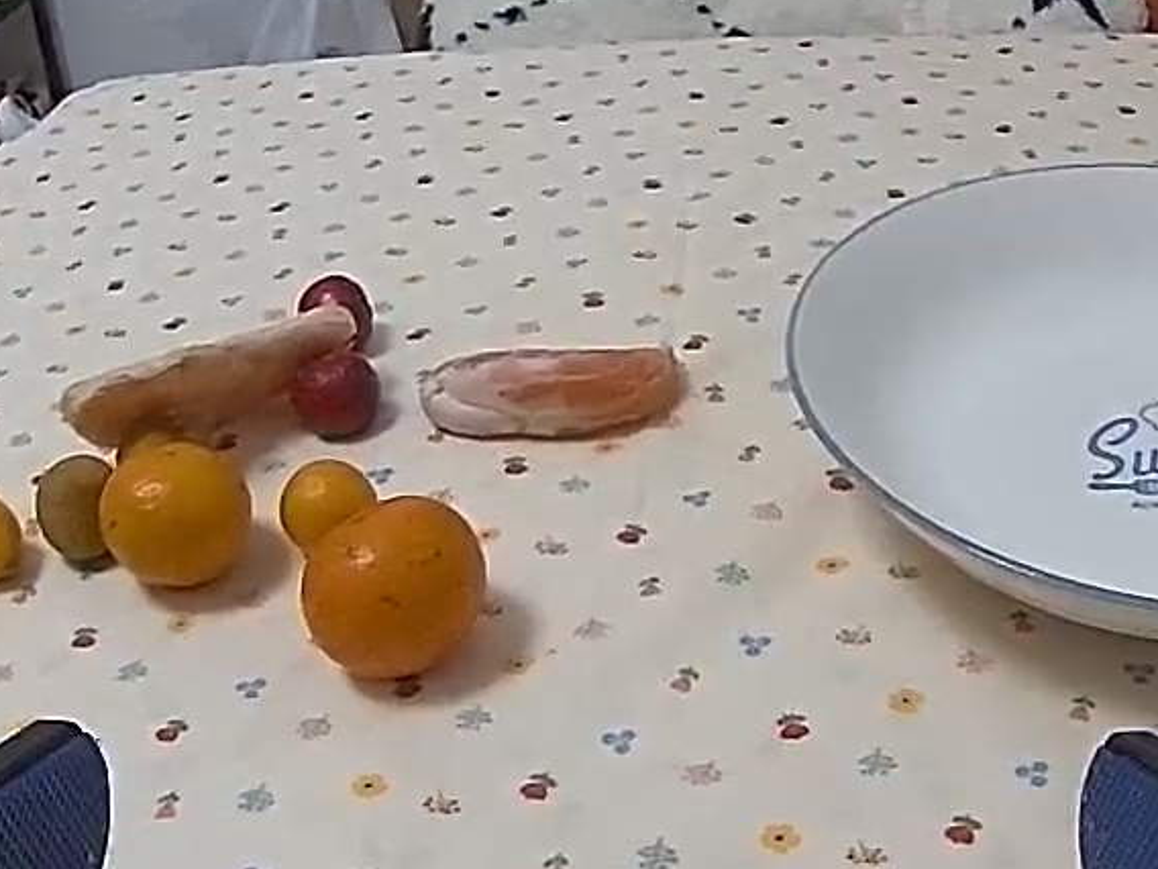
Operator: Estimate the width of the orange at x=390, y=578: is it above 4.2in?
A. Yes B. No
Robot: B
Operator: For the orange at x=390, y=578 to end up horizontally centred in the image, which way sideways does it need to move?
A. left B. right
Robot: B
